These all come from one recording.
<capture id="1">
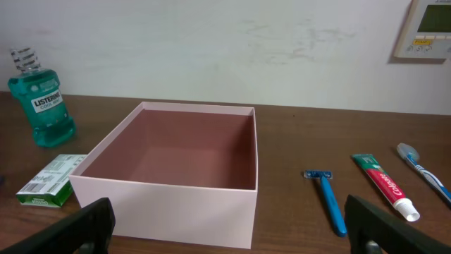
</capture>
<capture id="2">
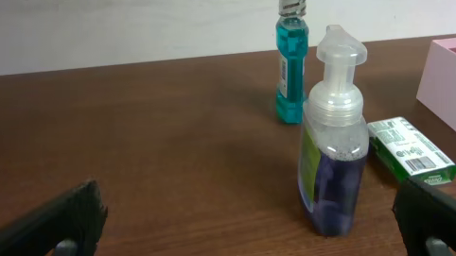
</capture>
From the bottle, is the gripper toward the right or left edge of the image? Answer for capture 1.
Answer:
Right.
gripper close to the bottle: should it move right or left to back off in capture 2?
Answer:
Left.
